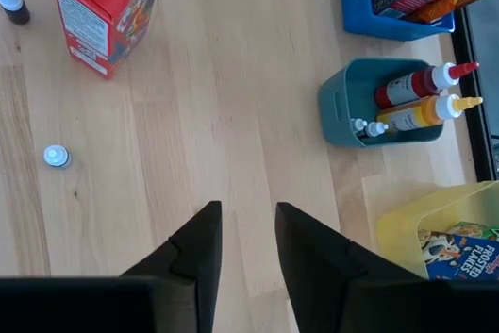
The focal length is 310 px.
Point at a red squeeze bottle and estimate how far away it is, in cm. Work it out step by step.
Location: (424, 83)
Endpoints: (422, 69), (431, 94)
Size in the image = √((431 - 422)² + (94 - 69)²) = 27 px
True size ≈ 3.2 cm
Depth = focal length × true size / size in the image = 310 × 3.2 / 27 = 36.7 cm
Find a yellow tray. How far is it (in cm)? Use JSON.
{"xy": [490, 198], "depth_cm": 43.1}
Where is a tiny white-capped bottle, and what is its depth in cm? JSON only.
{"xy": [58, 158], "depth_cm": 25.4}
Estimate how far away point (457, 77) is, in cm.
34.1
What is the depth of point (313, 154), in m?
0.39
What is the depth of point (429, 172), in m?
0.46
